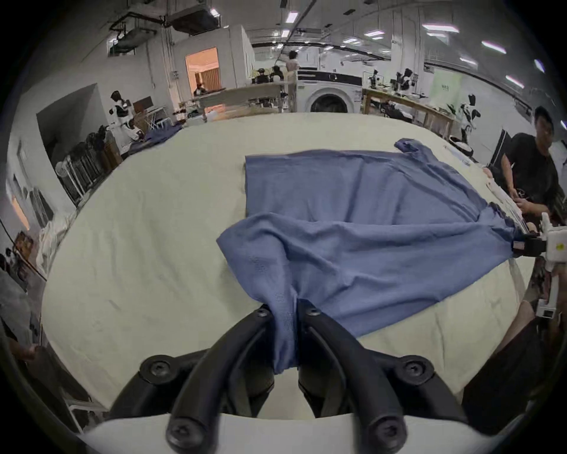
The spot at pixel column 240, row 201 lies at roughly 27.5 cm from the camera.
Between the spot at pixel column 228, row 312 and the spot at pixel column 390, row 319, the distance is 15.9 cm.
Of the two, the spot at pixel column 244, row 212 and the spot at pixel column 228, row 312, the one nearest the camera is the spot at pixel column 228, row 312.
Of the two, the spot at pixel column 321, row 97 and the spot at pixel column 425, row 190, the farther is the spot at pixel column 321, row 97.
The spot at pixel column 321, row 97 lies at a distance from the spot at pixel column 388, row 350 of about 157.9 cm.
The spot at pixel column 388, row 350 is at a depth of 11.4 cm.
